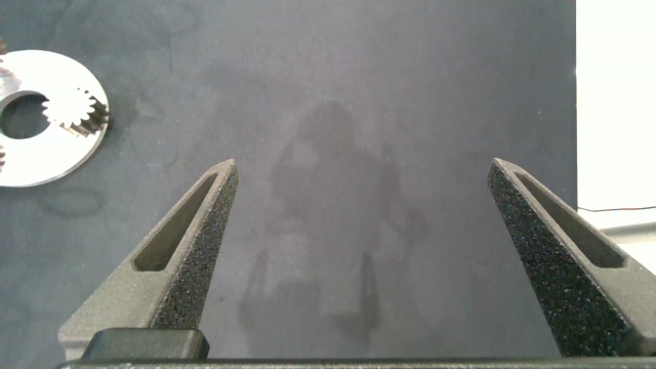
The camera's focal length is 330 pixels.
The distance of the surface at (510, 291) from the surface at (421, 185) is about 145 mm.
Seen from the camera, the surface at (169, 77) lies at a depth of 348 mm.
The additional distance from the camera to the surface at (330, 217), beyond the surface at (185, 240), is 253 mm.
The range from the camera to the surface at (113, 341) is 60 mm.
